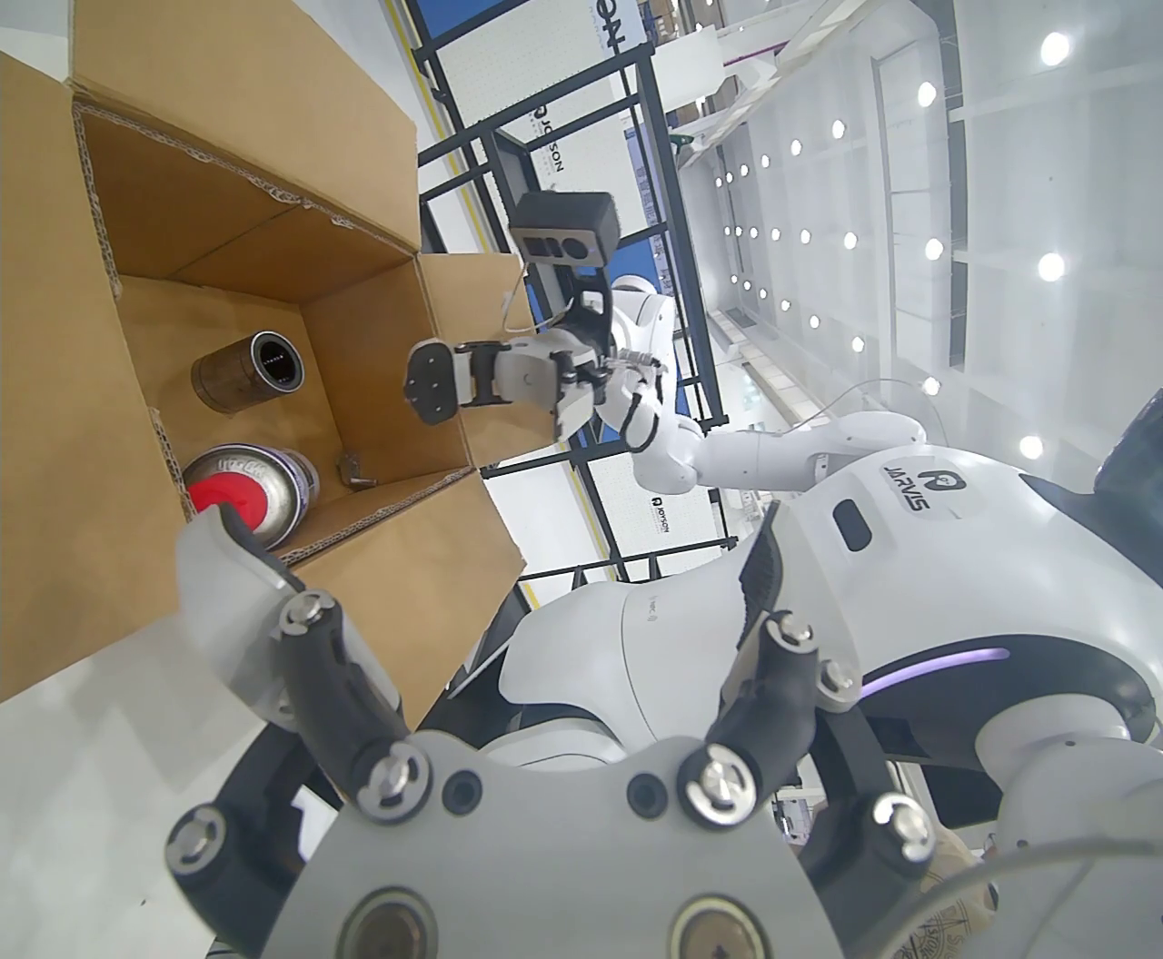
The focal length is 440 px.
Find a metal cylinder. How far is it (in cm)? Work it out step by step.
Location: (260, 368)
Endpoints: (195, 390), (298, 354)
Size in pixels = sqrt((298 - 195)^2 + (390 - 354)^2) = 109 px
True size: about 8.5 cm
Depth = focal length * true size / size in pixels = 440 * 8.5 / 109 = 34.3 cm
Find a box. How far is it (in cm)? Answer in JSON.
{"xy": [215, 181], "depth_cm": 24.8}
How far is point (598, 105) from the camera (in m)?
2.450
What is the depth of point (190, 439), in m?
0.329
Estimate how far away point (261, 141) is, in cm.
24.6
